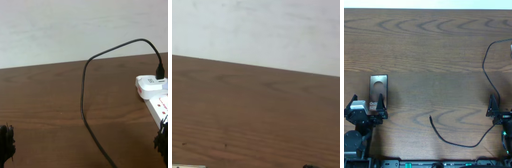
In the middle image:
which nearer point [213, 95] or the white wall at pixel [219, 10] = point [213, 95]
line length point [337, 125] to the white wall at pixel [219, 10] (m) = 0.36
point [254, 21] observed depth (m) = 0.59
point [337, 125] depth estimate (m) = 0.48
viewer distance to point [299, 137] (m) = 0.42
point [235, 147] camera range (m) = 0.35
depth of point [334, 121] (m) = 0.49
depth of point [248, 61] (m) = 0.64
